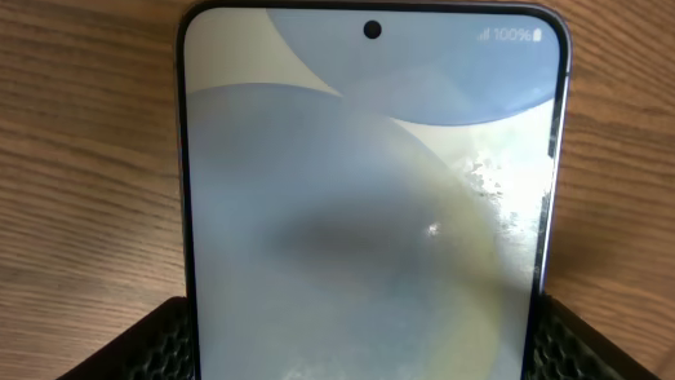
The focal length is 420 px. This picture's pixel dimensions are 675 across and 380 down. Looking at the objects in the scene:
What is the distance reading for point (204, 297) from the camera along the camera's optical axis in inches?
3.61

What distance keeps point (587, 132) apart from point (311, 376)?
22.6cm

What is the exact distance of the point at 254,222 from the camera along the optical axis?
87mm

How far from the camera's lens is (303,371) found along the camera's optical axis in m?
0.095

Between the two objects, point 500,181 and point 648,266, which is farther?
point 648,266

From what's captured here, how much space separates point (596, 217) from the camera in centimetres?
27.1

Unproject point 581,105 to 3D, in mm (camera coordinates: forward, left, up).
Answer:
(233, -140, 48)

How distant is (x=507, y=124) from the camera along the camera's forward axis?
0.079m

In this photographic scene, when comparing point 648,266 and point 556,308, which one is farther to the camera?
point 648,266

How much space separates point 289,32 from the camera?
0.076 metres

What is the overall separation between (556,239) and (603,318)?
9.8cm

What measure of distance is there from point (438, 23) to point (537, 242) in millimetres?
48

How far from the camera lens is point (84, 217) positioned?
0.203m

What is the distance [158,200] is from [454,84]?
0.171 m

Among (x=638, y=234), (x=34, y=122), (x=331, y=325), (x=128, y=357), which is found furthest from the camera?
(x=638, y=234)

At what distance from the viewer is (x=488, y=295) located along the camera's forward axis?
0.089 meters

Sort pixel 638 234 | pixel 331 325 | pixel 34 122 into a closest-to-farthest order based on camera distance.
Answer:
1. pixel 331 325
2. pixel 34 122
3. pixel 638 234

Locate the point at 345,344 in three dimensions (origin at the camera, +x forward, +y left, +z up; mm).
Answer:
(93, -2, -34)

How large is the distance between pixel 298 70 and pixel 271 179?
0.022m

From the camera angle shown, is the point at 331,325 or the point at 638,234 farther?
the point at 638,234

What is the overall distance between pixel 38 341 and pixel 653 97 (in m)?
0.372

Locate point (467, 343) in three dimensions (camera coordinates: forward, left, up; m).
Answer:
(0.092, -0.029, -0.034)

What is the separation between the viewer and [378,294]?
90 mm
